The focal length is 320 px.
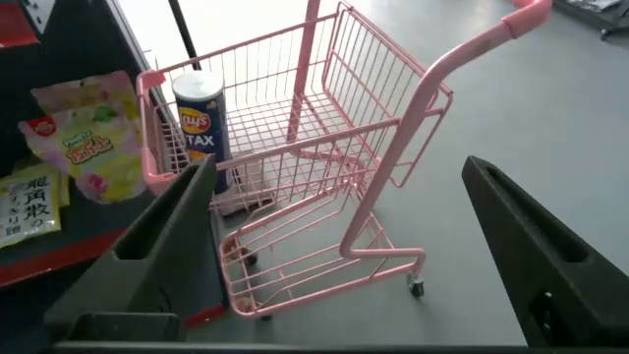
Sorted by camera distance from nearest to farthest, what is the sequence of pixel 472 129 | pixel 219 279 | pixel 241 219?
pixel 219 279
pixel 241 219
pixel 472 129

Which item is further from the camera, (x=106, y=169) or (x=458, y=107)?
(x=458, y=107)

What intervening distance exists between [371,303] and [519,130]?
1171 mm

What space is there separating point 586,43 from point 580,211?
1448mm

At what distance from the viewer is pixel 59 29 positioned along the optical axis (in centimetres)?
61.2

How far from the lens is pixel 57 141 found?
0.577 m

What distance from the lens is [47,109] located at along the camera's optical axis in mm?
627

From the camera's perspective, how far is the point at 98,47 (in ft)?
2.149

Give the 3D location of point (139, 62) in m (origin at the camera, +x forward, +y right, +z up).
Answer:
(0.725, -0.391, 0.257)

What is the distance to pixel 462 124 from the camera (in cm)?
161.1

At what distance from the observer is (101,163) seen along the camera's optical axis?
614 millimetres

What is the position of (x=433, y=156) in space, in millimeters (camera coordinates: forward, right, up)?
(1476, 556, 89)

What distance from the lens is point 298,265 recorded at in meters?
1.140

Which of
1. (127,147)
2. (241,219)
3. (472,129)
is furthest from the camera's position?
(472,129)

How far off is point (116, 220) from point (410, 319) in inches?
35.35

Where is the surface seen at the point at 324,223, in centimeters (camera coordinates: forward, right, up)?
(124.6, 4.8, -18.3)

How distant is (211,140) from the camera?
47.8 cm

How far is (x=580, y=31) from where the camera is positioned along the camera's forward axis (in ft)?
7.114

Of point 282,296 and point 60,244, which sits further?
point 282,296

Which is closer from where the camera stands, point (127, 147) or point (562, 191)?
point (127, 147)

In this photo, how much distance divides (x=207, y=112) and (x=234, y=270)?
0.743 metres

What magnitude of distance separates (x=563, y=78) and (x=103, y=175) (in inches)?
90.39

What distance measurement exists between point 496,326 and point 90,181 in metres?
1.193
